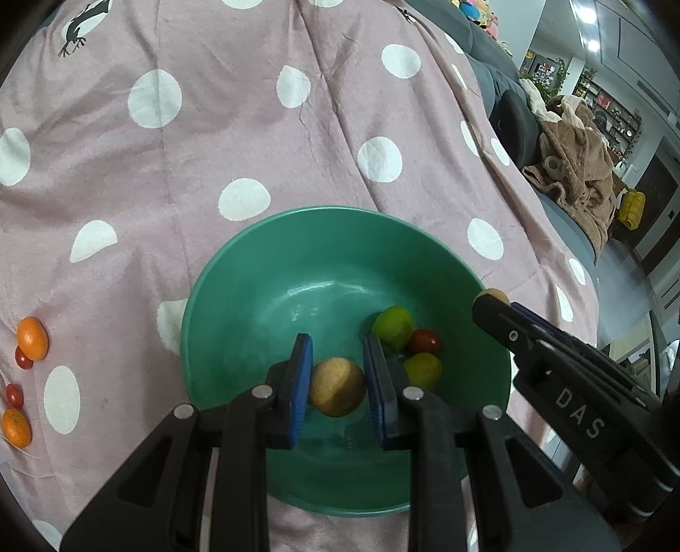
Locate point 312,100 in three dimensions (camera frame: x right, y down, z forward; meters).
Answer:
(-0.041, -0.258, 0.322)

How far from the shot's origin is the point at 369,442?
0.161 m

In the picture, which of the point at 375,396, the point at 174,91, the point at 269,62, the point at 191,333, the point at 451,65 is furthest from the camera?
the point at 451,65

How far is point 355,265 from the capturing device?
238mm

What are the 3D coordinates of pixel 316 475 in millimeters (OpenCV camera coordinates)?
(-14, 120, 124)

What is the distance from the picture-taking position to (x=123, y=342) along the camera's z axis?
0.164 m

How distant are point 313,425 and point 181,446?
5.09 inches

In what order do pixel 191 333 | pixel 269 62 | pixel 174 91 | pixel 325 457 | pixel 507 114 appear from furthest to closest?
pixel 507 114, pixel 269 62, pixel 174 91, pixel 325 457, pixel 191 333

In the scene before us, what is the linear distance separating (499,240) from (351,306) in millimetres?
269

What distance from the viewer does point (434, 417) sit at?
65 millimetres

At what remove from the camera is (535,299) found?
0.296 meters

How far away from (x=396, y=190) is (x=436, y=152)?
0.097 meters

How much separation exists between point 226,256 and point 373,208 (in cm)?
23.5

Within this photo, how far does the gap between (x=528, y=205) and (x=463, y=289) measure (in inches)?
11.65

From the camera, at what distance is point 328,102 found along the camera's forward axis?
0.322 m

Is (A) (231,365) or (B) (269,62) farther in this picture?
(B) (269,62)

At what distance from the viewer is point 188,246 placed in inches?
9.67

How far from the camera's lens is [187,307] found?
12.2 cm

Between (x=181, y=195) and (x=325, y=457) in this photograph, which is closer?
(x=325, y=457)

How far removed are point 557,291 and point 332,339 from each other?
36.6cm

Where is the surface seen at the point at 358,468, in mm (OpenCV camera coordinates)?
(12, 128, 139)

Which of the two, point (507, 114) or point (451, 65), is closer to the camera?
point (451, 65)

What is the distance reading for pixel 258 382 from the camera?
17.0cm
